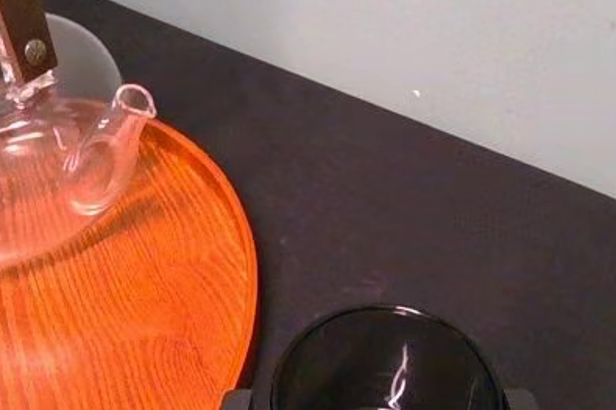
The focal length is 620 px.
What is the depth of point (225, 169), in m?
0.35
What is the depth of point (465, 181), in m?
0.34
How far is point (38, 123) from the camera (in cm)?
24.7
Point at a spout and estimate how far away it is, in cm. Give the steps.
Position in the image: (100, 167)
Endpoints: (88, 134), (135, 167)
Apparent size = sqrt((135 - 88)^2 + (167 - 134)^2) = 57 px
Physical size ≈ 2.4 cm
Depth = focal length * physical size / apparent size = 620 * 2.4 / 57 = 26.1 cm
